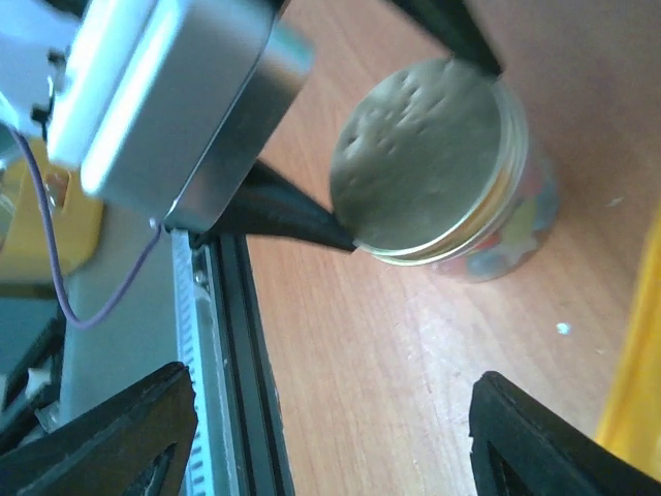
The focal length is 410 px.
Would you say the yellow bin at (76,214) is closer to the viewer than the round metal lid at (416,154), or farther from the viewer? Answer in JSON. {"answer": "farther"}
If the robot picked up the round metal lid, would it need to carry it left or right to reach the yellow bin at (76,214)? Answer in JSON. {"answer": "left"}
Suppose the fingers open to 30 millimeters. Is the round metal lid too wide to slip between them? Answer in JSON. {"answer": true}
